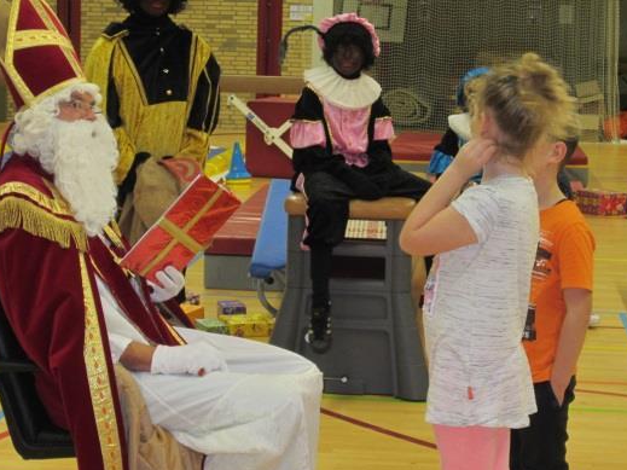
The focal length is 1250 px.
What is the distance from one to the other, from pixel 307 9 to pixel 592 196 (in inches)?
306

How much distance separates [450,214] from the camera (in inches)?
113

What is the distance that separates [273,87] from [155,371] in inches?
102

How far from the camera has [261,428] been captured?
10.6ft

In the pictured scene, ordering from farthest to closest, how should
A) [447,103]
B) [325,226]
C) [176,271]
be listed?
1. [447,103]
2. [325,226]
3. [176,271]

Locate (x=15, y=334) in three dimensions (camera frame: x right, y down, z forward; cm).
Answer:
(-78, 26, 329)

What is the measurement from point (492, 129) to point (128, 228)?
256 cm

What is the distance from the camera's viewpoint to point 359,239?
214 inches

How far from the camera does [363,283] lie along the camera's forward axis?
5.41m

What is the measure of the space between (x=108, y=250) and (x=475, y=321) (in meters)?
1.13

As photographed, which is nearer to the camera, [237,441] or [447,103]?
[237,441]

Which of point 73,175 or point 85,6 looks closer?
point 73,175

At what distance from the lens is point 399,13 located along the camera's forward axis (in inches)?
703

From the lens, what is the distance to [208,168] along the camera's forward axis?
42.7ft

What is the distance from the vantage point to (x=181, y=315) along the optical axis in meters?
3.95

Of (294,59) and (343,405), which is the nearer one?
(343,405)

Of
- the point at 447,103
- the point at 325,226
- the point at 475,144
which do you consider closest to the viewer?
the point at 475,144

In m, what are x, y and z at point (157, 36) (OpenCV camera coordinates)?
(-0.65, -0.82, 5.21)

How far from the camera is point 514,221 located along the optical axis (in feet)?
9.48

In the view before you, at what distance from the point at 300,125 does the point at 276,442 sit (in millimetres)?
2357

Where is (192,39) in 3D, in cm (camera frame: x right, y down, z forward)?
(-51, -82, 529)

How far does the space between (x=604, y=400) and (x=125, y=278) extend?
2752 mm

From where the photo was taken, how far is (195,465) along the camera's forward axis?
3241 millimetres
